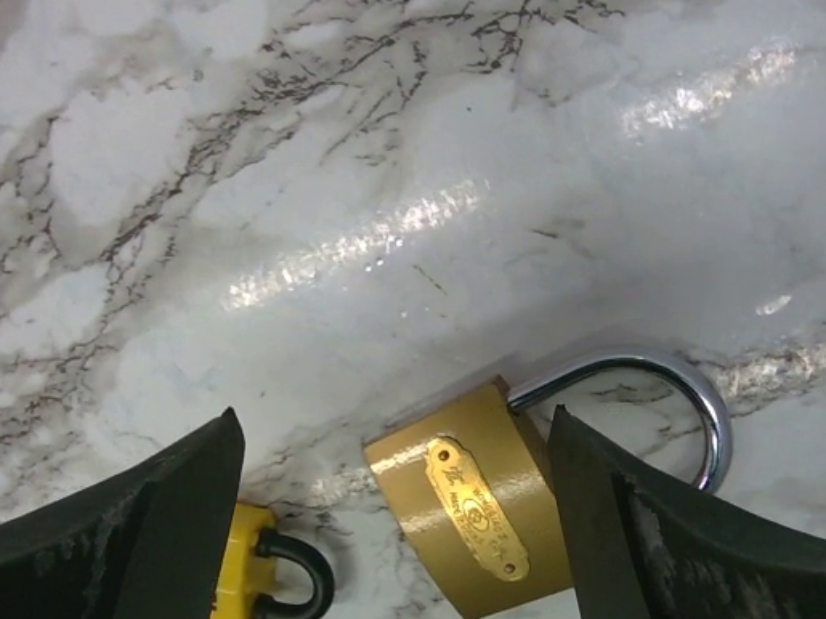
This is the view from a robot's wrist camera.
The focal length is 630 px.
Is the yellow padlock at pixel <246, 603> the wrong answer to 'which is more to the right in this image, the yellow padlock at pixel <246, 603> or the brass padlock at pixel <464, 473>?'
yes
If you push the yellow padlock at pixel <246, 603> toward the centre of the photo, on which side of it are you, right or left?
left
